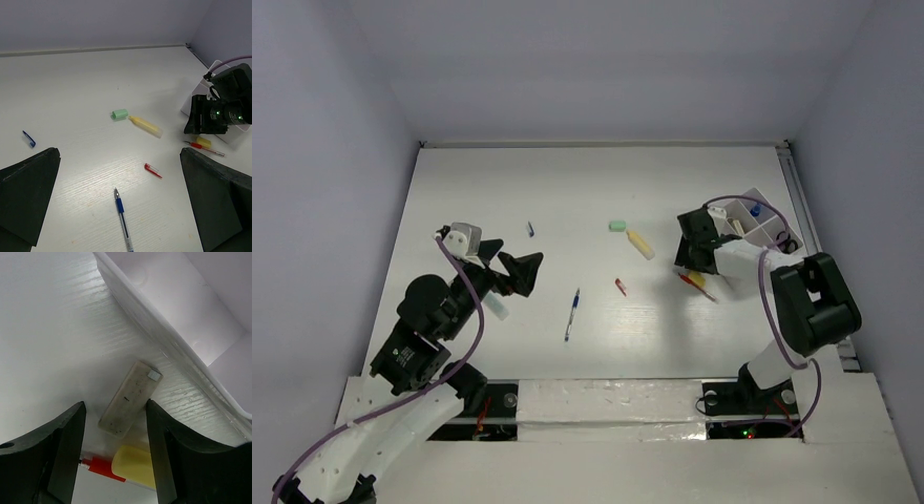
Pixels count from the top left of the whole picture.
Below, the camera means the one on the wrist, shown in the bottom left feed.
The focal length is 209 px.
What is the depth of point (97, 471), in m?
0.155
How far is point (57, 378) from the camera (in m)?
0.147
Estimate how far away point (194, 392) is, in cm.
15.1
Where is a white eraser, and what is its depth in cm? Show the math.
Pixel: (130, 397)
Edge pixels: (109, 432), (150, 366)
Span in pixels = √((150 - 109)² + (432 - 366)²) = 78 px
Actual span ≈ 5.5 cm
Distance = focal length × actual span / span in pixels = 209 × 5.5 / 78 = 14.7 cm
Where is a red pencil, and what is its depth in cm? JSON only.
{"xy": [103, 468], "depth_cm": 15.6}
